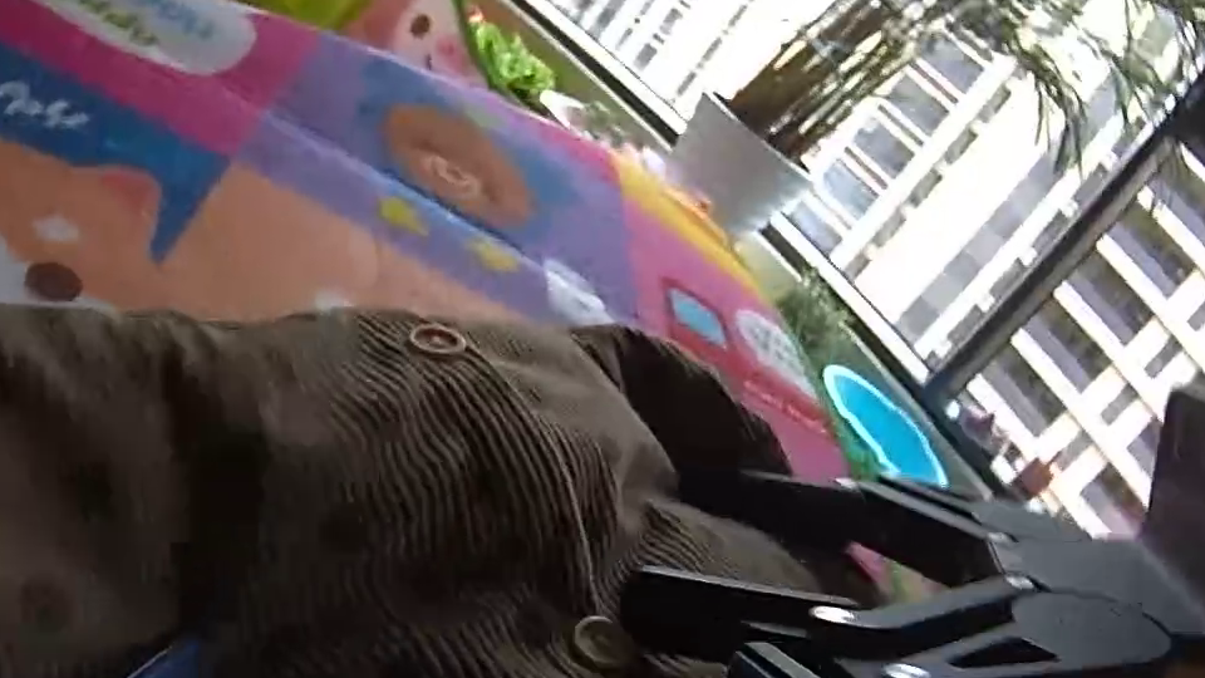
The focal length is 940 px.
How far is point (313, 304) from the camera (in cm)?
29.6
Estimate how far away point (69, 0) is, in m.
0.338
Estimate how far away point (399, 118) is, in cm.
43.1
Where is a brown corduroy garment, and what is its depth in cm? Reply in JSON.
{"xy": [52, 485], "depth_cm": 13.5}
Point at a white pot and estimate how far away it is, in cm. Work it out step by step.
Pixel: (721, 162)
Edges: (682, 132), (778, 212)
Span in the image = sqrt((778 - 682)^2 + (212 - 132)^2) = 125 px
True span ≈ 26.7 cm
Distance from the camera = focal length * true span / span in the image = 940 * 26.7 / 125 = 200.8 cm
